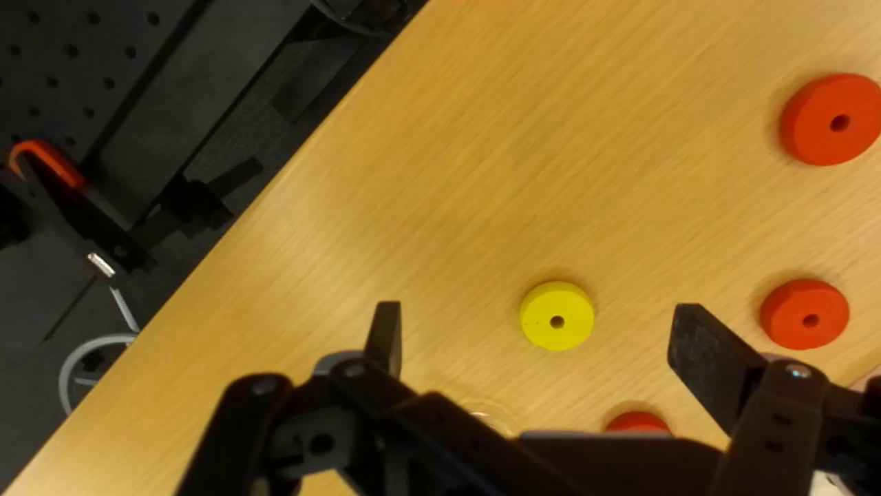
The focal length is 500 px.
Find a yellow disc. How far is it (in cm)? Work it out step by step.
Position in the image: (555, 308)
Opposite edges: (519, 316), (593, 316)
Span in pixels = 593 - 519 = 74 px
True span ≈ 3.7 cm
Depth = focal length * true span / span in pixels = 500 * 3.7 / 74 = 25.0 cm
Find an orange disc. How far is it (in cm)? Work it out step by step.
Position in the image: (830, 121)
Opposite edges: (830, 76), (830, 164)
Span in pixels = 164 - 76 = 88 px
True span ≈ 3.6 cm
Depth = focal length * true span / span in pixels = 500 * 3.6 / 88 = 20.5 cm
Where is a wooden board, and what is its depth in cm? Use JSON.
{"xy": [546, 149], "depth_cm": 22.7}
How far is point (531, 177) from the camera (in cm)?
23.4
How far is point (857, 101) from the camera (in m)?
0.203
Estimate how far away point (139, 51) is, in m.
0.305
